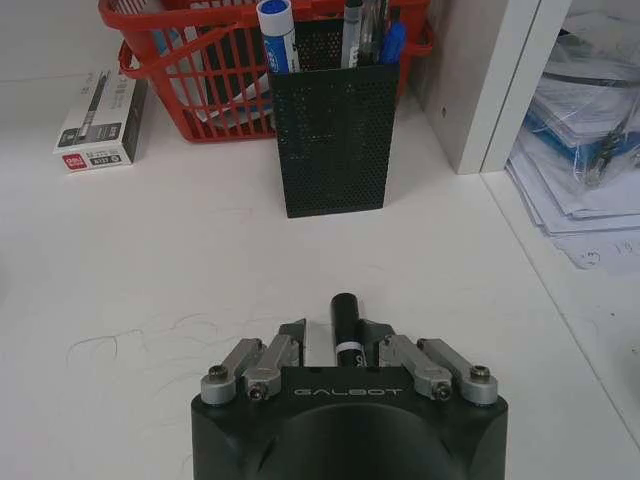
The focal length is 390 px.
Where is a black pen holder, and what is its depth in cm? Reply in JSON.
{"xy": [334, 112], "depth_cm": 22.5}
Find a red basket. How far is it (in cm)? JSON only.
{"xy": [214, 100], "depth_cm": 31.3}
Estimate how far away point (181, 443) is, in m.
0.194
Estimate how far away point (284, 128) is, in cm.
23.1
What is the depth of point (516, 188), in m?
0.297
